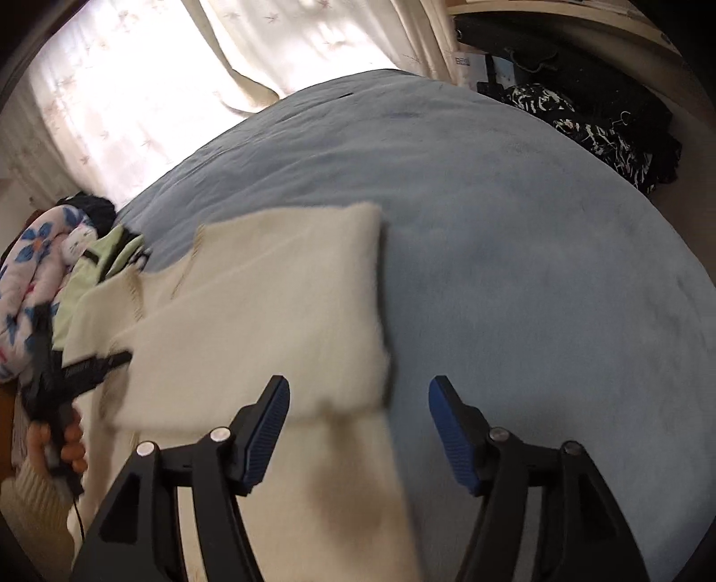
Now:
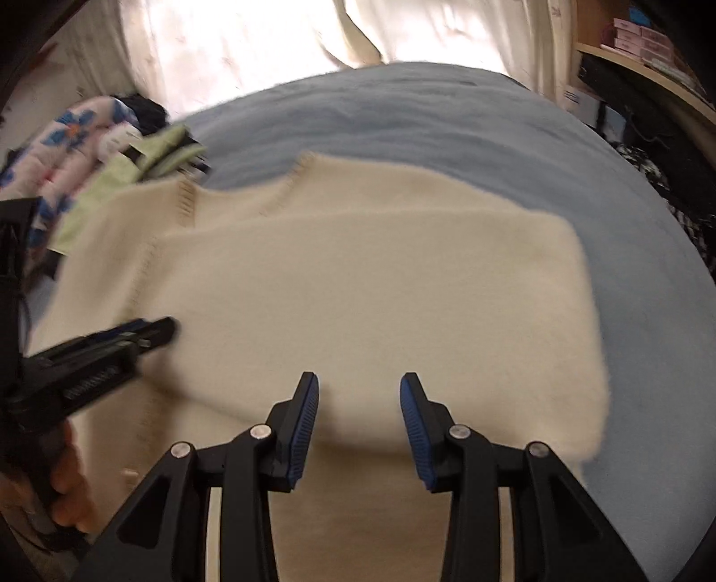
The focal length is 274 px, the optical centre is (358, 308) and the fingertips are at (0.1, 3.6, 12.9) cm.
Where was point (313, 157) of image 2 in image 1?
[205, 228]
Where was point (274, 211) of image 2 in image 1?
[186, 279]
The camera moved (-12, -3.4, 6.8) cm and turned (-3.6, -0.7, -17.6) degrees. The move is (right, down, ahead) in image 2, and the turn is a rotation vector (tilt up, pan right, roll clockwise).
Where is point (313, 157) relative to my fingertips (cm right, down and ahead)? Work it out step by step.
In image 1: (205, 228)
Lens distortion: too large to triangulate
Depth ≈ 25.8 cm
Right of the camera ≈ -4.8 cm
Down from the camera ≈ -16.1 cm
From the fingertips = (right, down, depth) - fingertips = (-4.8, -16.1, 25.8) - (0.1, 3.6, 12.9) = (-4.9, -19.7, 12.9) cm
Between the fingers? no
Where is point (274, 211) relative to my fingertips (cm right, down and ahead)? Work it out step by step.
In image 1: (186, 279)
Lens distortion: too large to triangulate
Depth ≈ 23.0 cm
Right of the camera ≈ -7.7 cm
Down from the camera ≈ -8.8 cm
From the fingertips = (right, down, depth) - fingertips = (-7.7, -8.8, 23.0) - (0.1, 3.6, 12.9) = (-7.8, -12.4, 10.1) cm
Between the fingers? no
